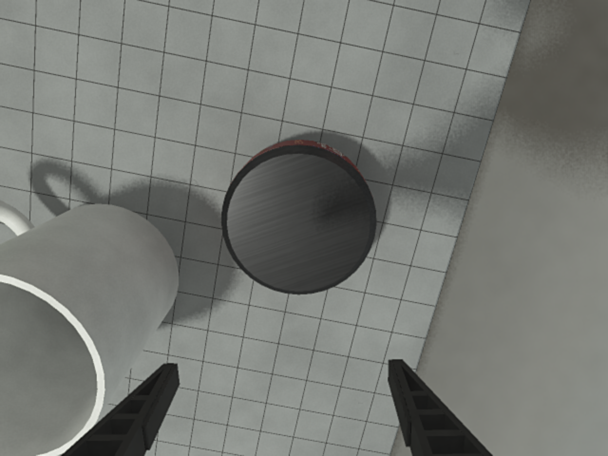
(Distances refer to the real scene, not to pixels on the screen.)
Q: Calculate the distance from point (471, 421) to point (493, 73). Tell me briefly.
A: From point (471, 421) to point (493, 73) it is 33.6 cm.
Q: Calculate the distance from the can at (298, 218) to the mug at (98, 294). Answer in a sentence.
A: From the can at (298, 218) to the mug at (98, 294) it is 10.4 cm.
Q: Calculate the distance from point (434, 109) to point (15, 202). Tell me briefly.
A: From point (434, 109) to point (15, 202) it is 25.8 cm.
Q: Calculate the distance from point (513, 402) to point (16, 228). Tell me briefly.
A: From point (513, 402) to point (16, 228) it is 38.2 cm.
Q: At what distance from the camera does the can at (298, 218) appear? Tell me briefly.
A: The depth of the can at (298, 218) is 24.9 cm.
